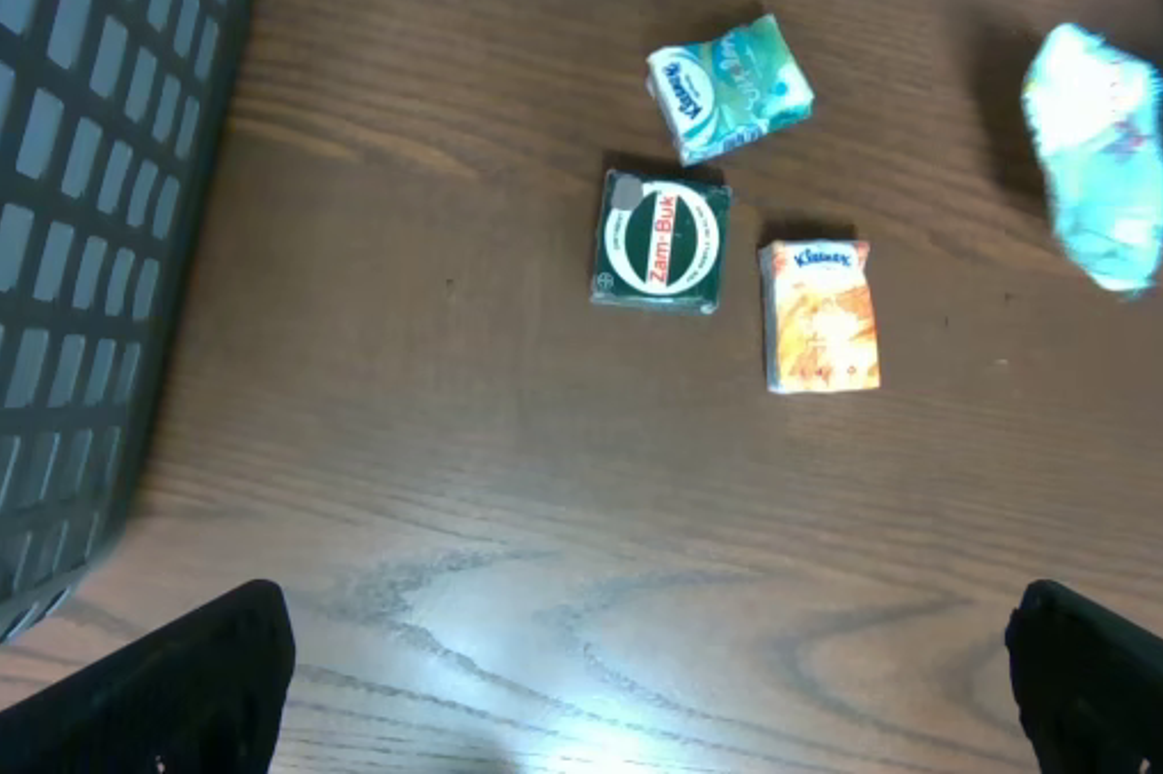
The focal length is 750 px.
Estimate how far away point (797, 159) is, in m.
0.395
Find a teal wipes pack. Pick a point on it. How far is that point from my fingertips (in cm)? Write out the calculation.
Where the fingertips would meet: pixel (637, 626), depth ≈ 9.5 cm
Teal wipes pack: pixel (1093, 97), depth ≈ 30.4 cm
Ahead = object depth - fingertip depth = 30.4 - 9.5 = 20.9 cm
Right of the fingertips ≈ 18.6 cm
Down from the fingertips ≈ -14.4 cm
Total distance = √(ahead² + right² + down²) = √(20.9² + 18.6² + (-14.4)²) = 31.5 cm
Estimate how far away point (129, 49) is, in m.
0.264
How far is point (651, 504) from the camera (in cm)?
37.6
